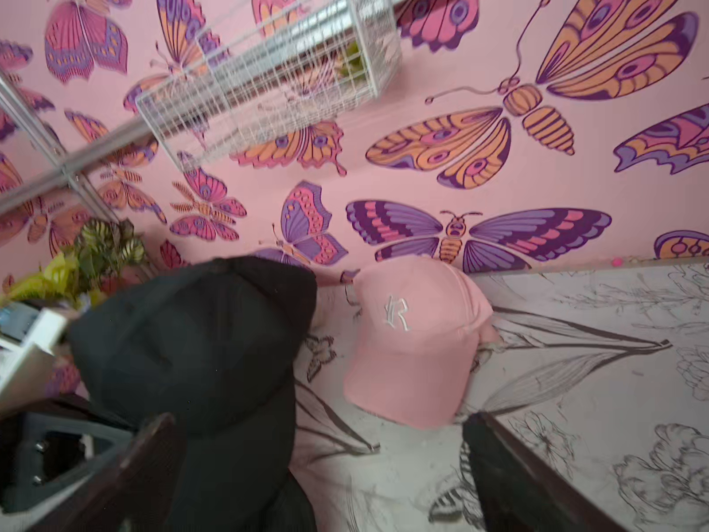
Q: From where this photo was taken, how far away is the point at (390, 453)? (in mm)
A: Approximately 362 mm.
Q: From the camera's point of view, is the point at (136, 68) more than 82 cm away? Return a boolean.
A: False
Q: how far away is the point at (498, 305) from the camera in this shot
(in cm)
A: 47.2 cm.
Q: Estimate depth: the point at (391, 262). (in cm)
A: Estimated at 44.4 cm.
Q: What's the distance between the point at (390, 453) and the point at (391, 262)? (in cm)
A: approx 22.6 cm
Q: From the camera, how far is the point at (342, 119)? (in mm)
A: The depth is 458 mm.
